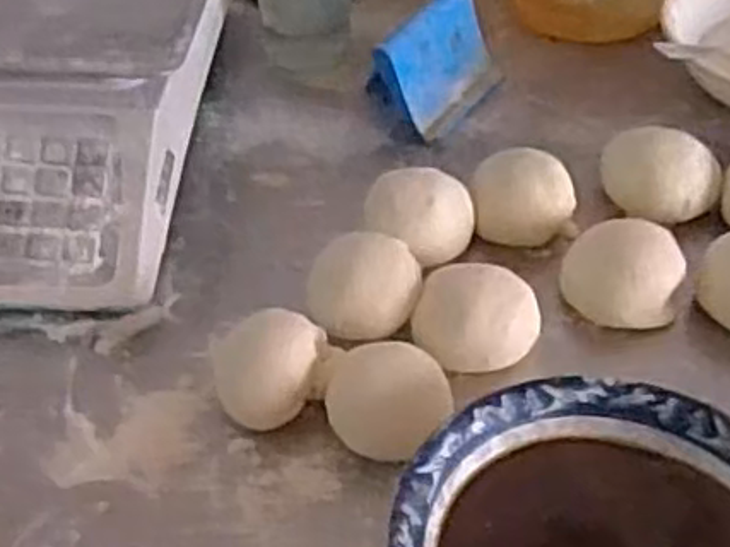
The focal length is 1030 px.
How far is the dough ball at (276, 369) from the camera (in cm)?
54.2
